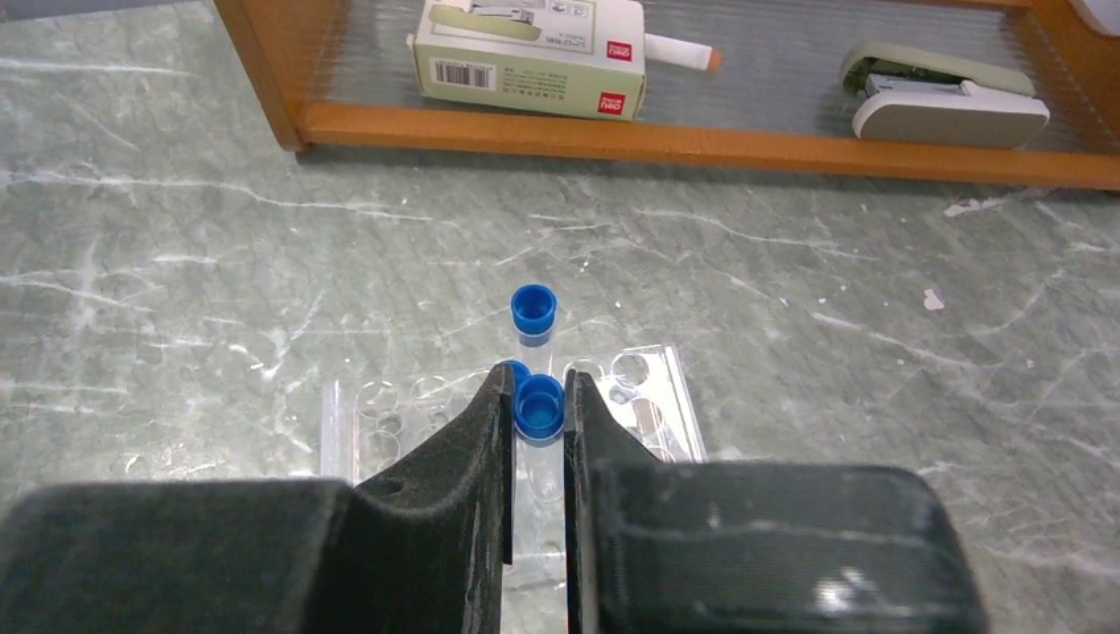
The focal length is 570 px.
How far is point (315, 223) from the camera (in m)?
0.28
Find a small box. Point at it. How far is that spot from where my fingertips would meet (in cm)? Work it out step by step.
Where the fingertips would meet: at (548, 386), depth: about 14.9 cm
Small box: at (542, 56), depth: about 27.4 cm
Ahead = object depth - fingertip depth = 27.4 - 14.9 = 12.5 cm
Right of the fingertips: about -0.8 cm
Down from the fingertips: about -14.2 cm
Straight-line distance = sqrt(ahead^2 + right^2 + down^2) = sqrt(12.5^2 + (-0.8)^2 + (-14.2)^2) = 18.9 cm
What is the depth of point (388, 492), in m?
0.07
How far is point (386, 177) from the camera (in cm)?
29.4
